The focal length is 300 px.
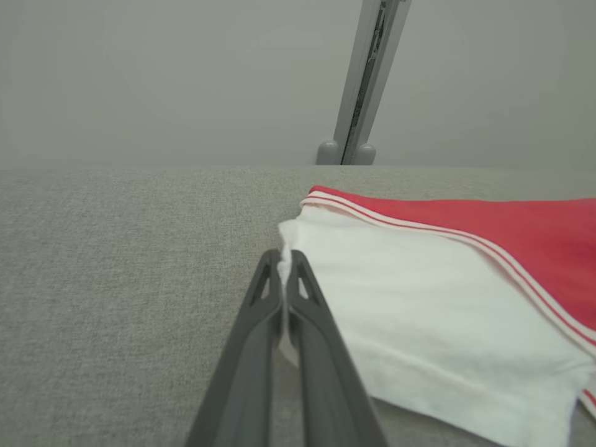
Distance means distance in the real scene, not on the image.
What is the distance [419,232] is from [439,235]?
0.036 ft

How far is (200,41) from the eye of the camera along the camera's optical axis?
0.439 metres

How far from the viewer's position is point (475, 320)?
0.428 feet

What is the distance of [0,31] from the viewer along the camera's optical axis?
1.233 feet

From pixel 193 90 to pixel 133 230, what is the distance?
37.6 cm

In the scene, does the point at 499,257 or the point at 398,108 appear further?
the point at 398,108

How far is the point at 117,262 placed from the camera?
0.157 m

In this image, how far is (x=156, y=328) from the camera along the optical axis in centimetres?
12.9

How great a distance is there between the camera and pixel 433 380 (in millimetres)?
114

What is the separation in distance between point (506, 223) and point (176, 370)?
19.8cm

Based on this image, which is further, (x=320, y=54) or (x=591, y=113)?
(x=591, y=113)

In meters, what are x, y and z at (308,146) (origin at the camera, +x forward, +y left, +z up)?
(0.586, -0.020, 0.147)

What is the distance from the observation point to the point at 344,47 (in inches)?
19.14

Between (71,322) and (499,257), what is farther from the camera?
(499,257)

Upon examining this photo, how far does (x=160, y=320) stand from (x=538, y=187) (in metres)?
0.348

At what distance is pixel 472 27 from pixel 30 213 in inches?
24.53

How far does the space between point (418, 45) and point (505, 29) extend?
148mm

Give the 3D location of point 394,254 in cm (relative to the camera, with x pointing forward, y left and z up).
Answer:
(15.7, -5.0, -1.6)

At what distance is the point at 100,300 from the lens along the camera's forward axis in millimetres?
136

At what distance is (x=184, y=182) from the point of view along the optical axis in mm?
233

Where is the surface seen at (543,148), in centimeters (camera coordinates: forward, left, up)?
(65.5, -53.3, 16.4)

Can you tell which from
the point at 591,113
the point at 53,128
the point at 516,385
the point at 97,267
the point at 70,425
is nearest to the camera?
the point at 70,425

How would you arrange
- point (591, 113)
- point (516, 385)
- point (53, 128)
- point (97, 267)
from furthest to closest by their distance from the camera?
point (591, 113)
point (53, 128)
point (97, 267)
point (516, 385)
